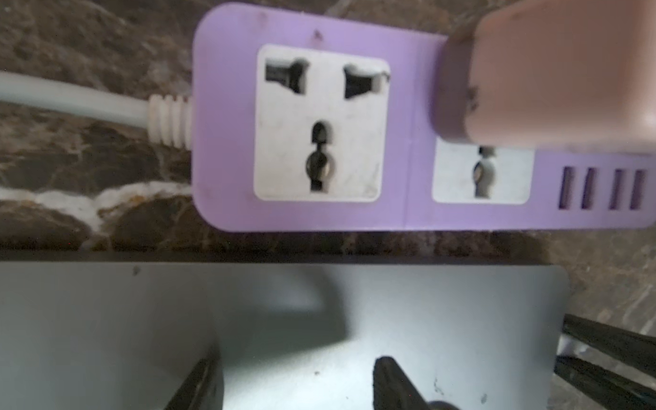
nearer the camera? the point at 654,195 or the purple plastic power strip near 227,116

The purple plastic power strip near 227,116

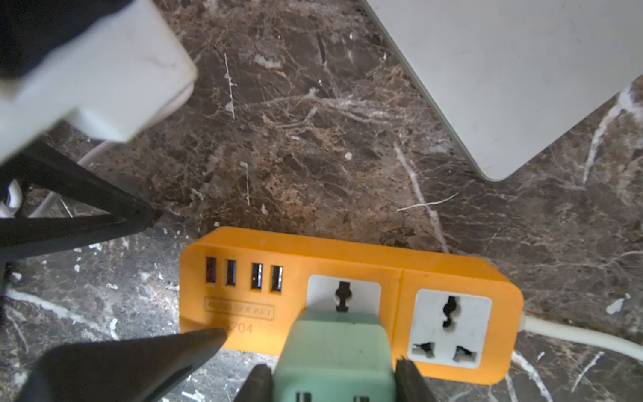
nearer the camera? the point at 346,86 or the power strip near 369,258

The power strip near 369,258

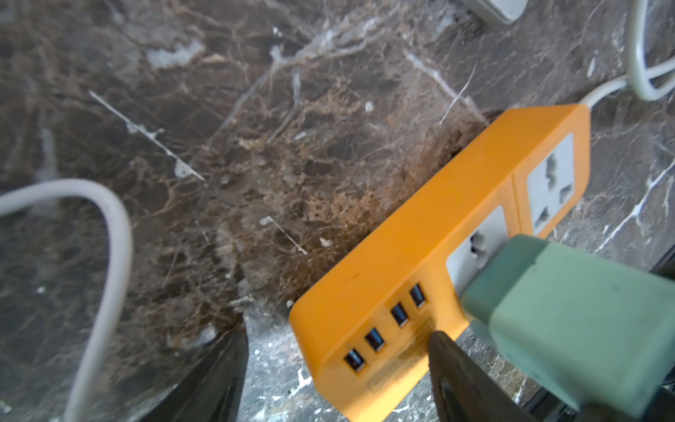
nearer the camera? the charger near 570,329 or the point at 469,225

The charger near 570,329

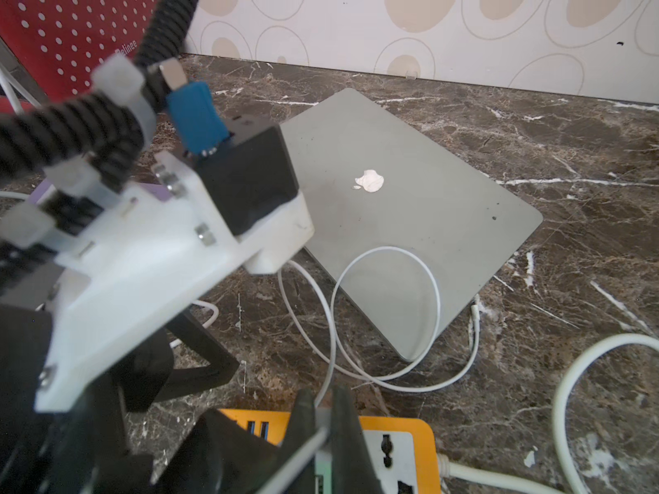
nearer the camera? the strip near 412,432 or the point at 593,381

The strip near 412,432

